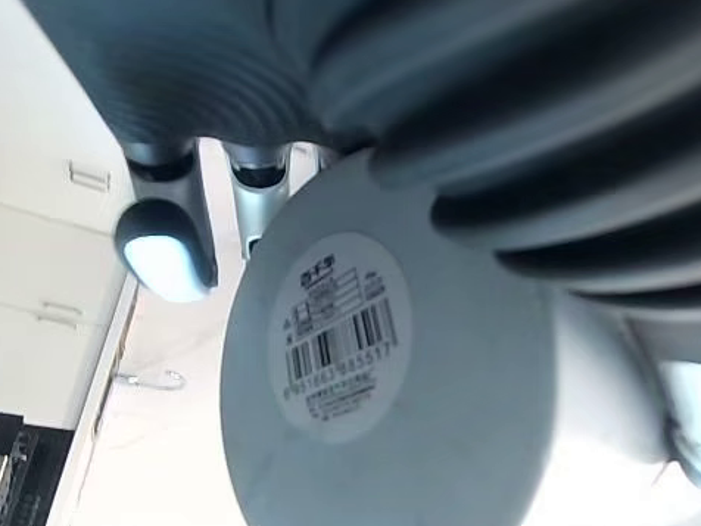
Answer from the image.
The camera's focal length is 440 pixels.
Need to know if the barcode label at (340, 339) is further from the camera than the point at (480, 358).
Yes.

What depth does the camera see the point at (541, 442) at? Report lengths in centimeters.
6.0 cm.

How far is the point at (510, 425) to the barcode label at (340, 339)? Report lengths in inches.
1.4 in.

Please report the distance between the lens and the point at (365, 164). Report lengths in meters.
0.092 m.

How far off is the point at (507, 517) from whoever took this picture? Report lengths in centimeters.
6.2 cm.

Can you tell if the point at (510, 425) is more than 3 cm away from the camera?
Yes.

